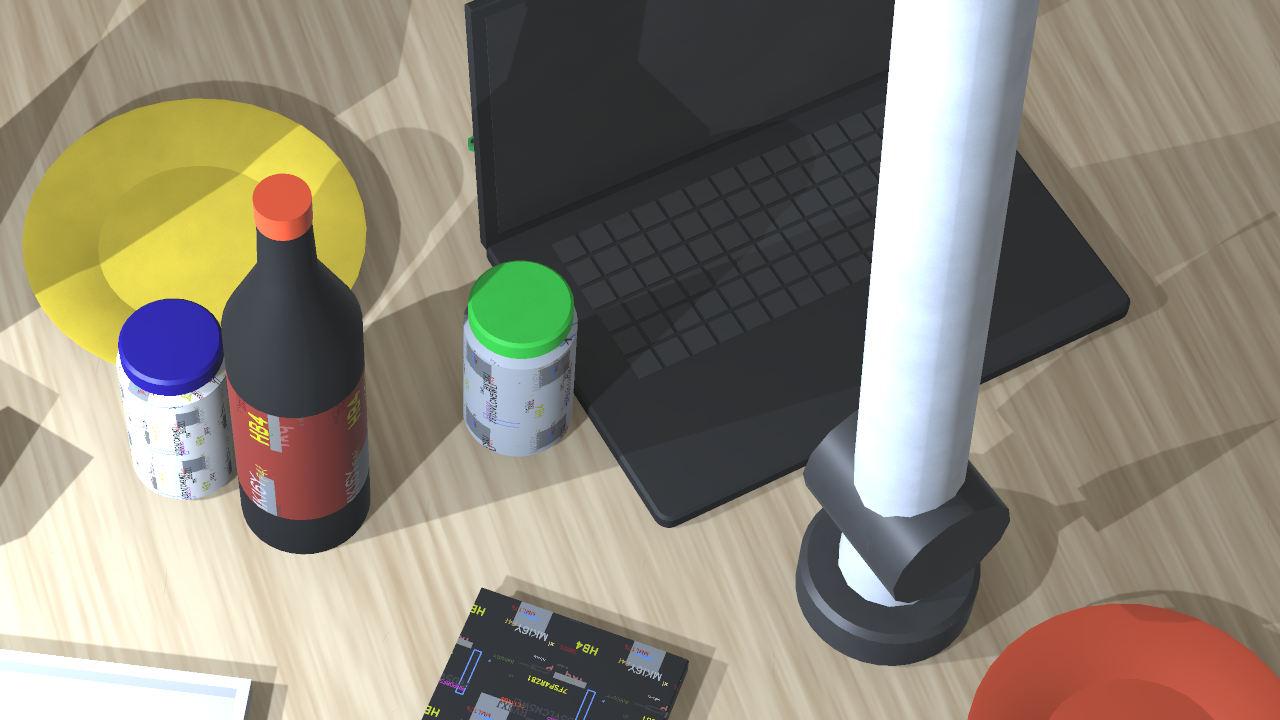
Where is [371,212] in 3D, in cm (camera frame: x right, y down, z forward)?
(-16.8, -9.2, 193.8)

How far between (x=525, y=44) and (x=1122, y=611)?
47.6cm

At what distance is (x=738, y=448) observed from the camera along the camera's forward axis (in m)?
1.844

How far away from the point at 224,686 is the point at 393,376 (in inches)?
9.26

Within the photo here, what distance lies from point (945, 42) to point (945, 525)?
1.392 ft

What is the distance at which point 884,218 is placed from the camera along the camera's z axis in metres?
1.457

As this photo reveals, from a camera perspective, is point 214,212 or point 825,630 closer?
point 825,630

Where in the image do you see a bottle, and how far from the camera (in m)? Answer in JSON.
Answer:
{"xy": [296, 383], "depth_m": 1.649}

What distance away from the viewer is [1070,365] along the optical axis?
6.241ft

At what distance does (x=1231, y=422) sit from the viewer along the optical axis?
1.885m

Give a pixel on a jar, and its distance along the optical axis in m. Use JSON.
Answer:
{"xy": [176, 398], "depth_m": 1.726}

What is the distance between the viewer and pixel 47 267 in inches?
74.34

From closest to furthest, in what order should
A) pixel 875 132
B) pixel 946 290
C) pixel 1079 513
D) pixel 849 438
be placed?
1. pixel 946 290
2. pixel 849 438
3. pixel 1079 513
4. pixel 875 132

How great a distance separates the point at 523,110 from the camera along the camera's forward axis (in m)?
1.838

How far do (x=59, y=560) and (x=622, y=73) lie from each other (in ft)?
1.442

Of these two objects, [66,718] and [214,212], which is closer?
[66,718]

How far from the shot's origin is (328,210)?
1.923 m

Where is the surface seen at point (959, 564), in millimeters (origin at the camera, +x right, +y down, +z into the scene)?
(177, 114, 1721)

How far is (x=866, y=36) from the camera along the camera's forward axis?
77.12 inches
